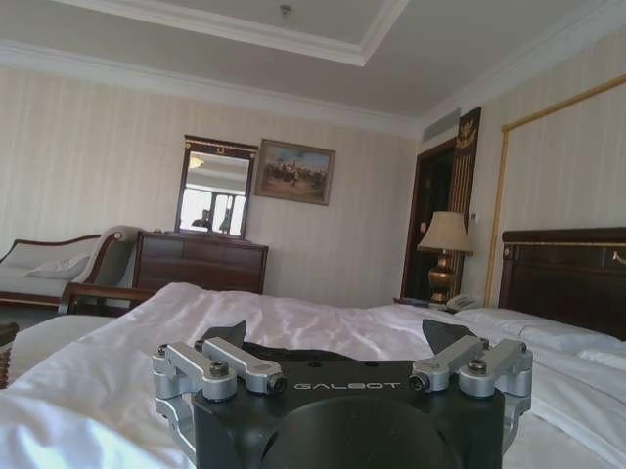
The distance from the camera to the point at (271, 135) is 407 cm.
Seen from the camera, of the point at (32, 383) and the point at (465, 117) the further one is the point at (465, 117).
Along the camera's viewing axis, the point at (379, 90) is 373 cm out.
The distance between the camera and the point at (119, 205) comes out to 378 cm.
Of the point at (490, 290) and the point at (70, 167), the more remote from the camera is the point at (70, 167).
